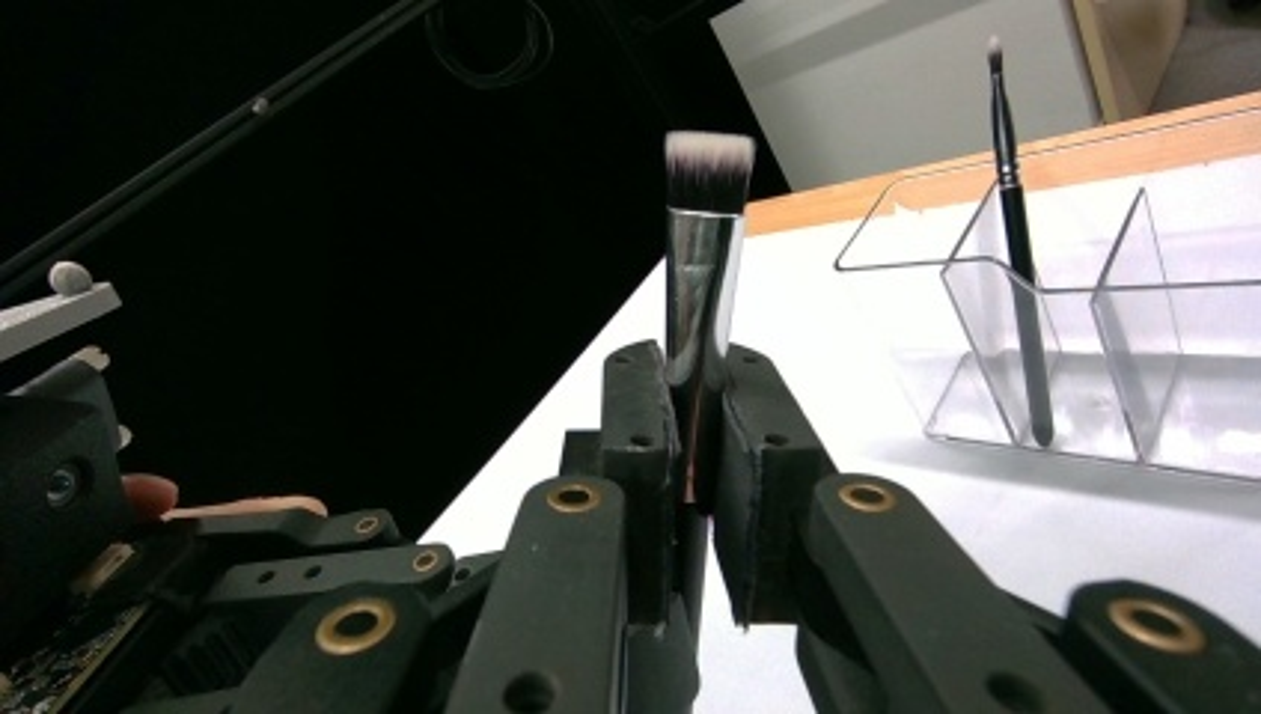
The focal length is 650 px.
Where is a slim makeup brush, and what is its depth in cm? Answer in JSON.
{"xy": [706, 156], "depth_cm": 8.3}
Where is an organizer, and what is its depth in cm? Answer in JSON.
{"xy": [1143, 296], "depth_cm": 18.3}
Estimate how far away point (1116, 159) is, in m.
0.22
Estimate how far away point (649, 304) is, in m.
0.57
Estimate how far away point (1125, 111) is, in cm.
129.1
